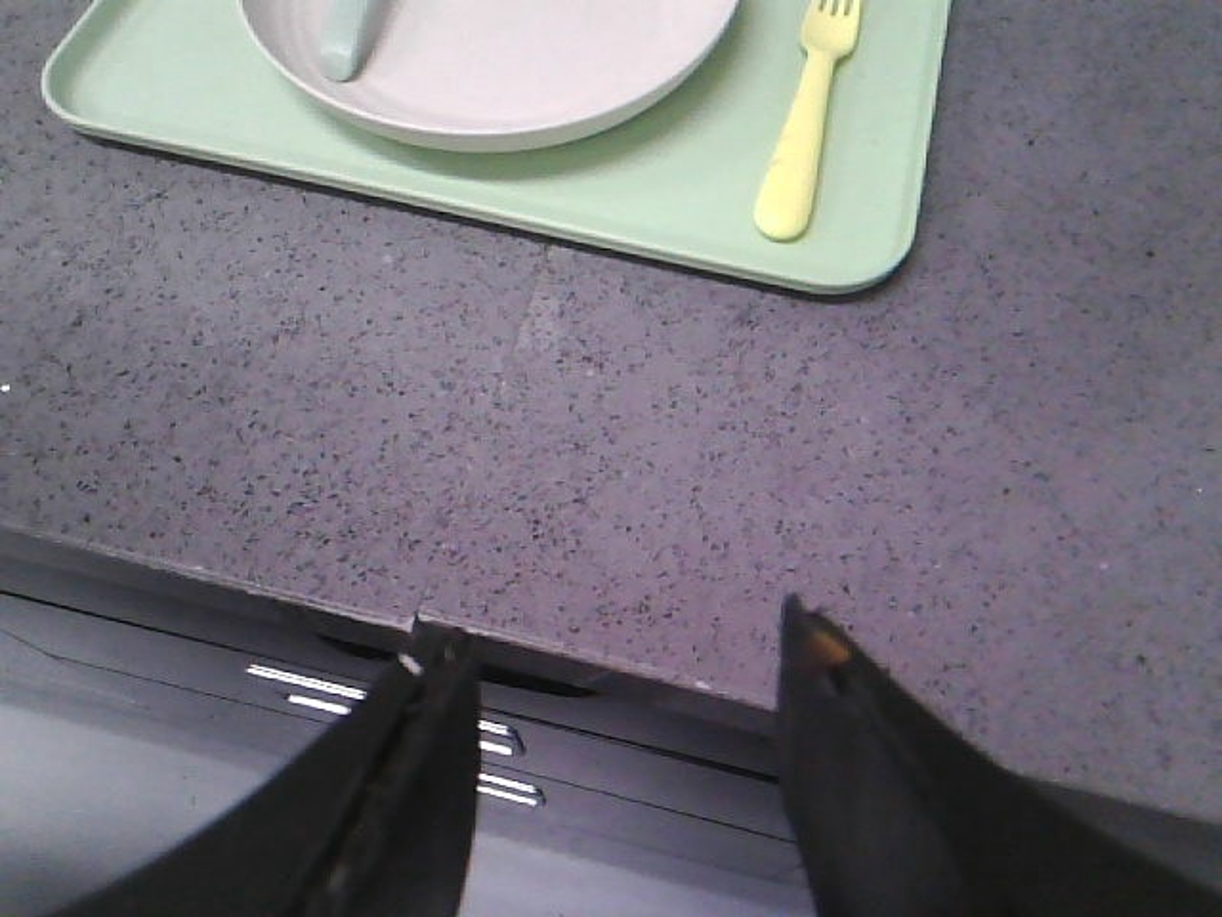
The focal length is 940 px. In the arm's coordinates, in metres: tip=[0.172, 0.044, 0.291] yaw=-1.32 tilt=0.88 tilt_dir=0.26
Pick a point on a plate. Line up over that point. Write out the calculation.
Plate: pixel (464, 75)
Where the gripper would land: (637, 860)
Gap right in the picture ≈ -0.068 m
Gap up in the picture ≈ 0.321 m
Picture right, in the arm's axes = (cos(yaw), sin(yaw)) = (cos(-1.32), sin(-1.32)) = (0.248, -0.969)
Picture up, in the arm's axes = (-sin(yaw), cos(yaw)) = (0.969, 0.248)
Move = gap right * picture right + gap up * picture up = -0.068 * (0.248, -0.969) + 0.321 * (0.969, 0.248) = (0.294, 0.146) m
Goal = tip + move = (0.172, 0.044) + (0.294, 0.146) = (0.466, 0.190) m
Length of the move = sqrt(0.294^2 + 0.146^2) = 0.328 m
Lined up before moving (within 0.02 m)? 0.328 >= 0.02, so no
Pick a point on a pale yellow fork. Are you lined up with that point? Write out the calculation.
Pale yellow fork: pixel (787, 205)
Where the gripper would land: (637, 860)
Gap right in the picture ≈ 0.068 m
Gap up in the picture ≈ 0.237 m
Picture right, in the arm's axes = (cos(yaw), sin(yaw)) = (cos(-1.32), sin(-1.32)) = (0.248, -0.969)
Picture up, in the arm's axes = (-sin(yaw), cos(yaw)) = (0.969, 0.248)
Move = gap right * picture right + gap up * picture up = 0.068 * (0.248, -0.969) + 0.237 * (0.969, 0.248) = (0.247, -0.007) m
Goal = tip + move = (0.172, 0.044) + (0.247, -0.007) = (0.419, 0.037) m
Length of the move = sqrt(0.247^2 + (-0.007)^2) = 0.247 m
Lined up (within 0.02 m)? 0.247 >= 0.02, so no
